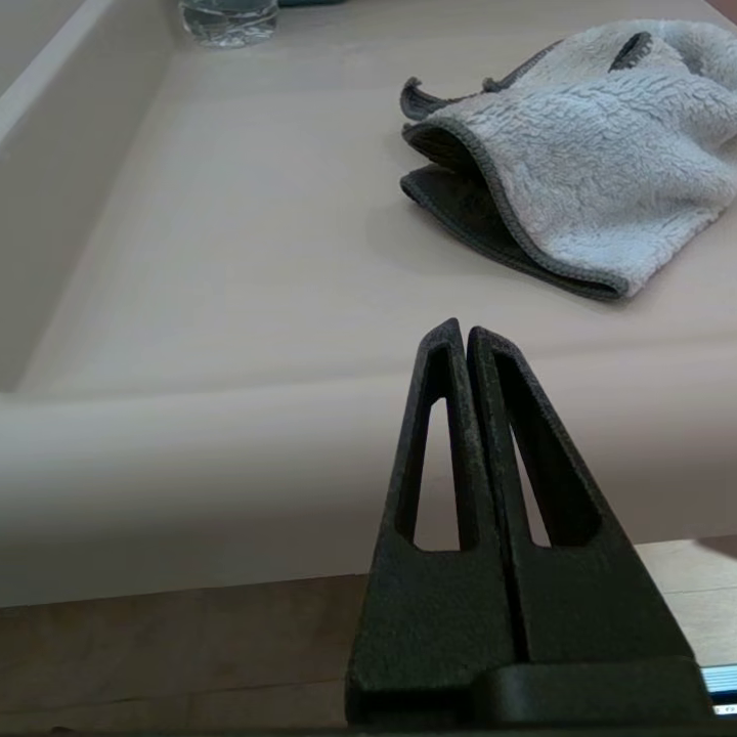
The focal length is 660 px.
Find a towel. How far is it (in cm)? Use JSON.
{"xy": [616, 155], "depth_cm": 24.0}
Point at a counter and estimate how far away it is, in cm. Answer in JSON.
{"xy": [256, 224], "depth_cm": 28.8}
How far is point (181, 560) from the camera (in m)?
0.221
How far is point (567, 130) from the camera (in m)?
0.236
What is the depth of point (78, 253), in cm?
27.5
